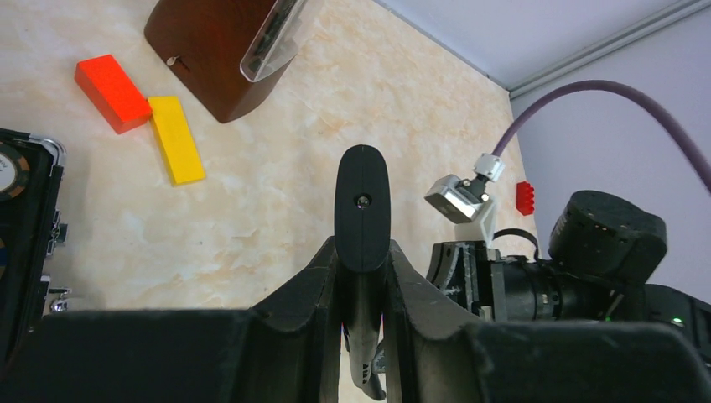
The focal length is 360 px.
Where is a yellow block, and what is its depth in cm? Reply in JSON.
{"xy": [176, 138], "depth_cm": 30.2}
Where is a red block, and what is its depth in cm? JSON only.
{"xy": [111, 93], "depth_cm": 26.6}
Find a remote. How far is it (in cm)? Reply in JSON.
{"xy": [362, 206], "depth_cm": 10.1}
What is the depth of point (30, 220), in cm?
20.8
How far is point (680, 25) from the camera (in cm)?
68.1
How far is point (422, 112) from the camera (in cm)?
58.8
